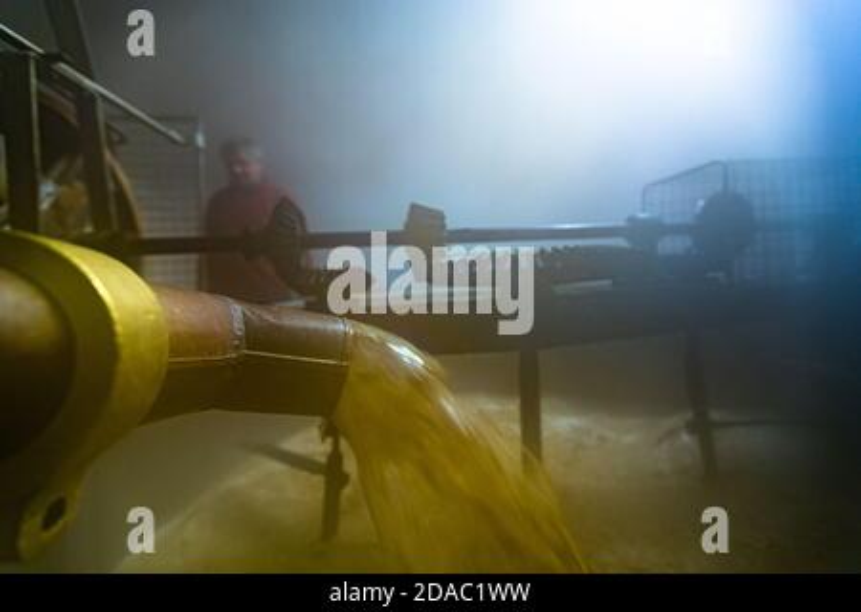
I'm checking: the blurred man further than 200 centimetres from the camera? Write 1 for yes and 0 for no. 1
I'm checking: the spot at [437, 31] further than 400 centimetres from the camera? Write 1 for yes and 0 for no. 0
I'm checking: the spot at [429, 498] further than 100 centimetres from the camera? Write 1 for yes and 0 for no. 1
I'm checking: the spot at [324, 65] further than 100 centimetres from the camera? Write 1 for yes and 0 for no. 1
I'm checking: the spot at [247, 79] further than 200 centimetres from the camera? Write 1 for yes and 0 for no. 1
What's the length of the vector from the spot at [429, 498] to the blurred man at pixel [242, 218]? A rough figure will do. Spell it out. two hundred fifty-three centimetres
